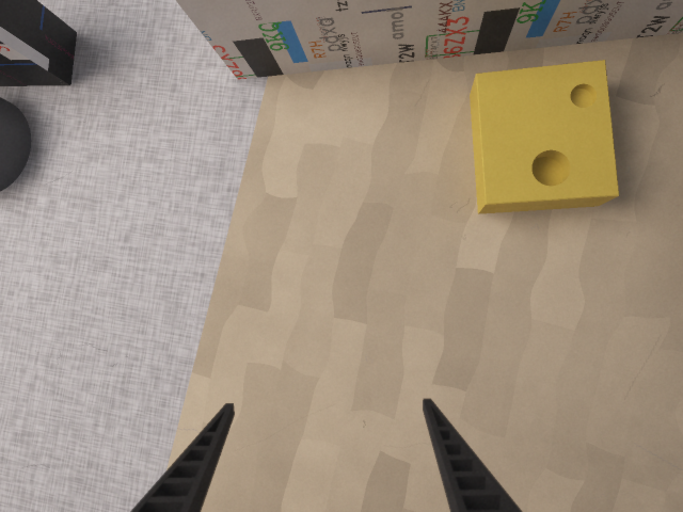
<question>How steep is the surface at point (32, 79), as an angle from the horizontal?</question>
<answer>~90 degrees</answer>
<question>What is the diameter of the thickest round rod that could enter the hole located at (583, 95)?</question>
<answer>~12 mm</answer>
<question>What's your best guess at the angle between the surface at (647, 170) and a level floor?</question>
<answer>~0 degrees</answer>
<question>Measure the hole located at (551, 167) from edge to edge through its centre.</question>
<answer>~18 mm</answer>
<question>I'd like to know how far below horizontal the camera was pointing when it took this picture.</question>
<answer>~80 degrees</answer>
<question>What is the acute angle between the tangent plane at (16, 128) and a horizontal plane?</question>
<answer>~88 degrees</answer>
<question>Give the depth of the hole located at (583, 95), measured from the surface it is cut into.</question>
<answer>~5 mm</answer>
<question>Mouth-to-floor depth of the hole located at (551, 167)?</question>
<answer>~11 mm</answer>
